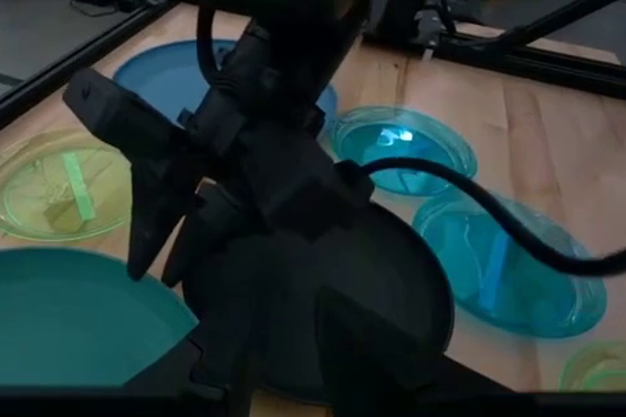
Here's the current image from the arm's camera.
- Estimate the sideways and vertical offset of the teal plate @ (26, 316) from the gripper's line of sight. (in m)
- Left by 0.164 meters and down by 0.095 meters
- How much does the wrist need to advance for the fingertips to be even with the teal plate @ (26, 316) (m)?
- 0.154 meters
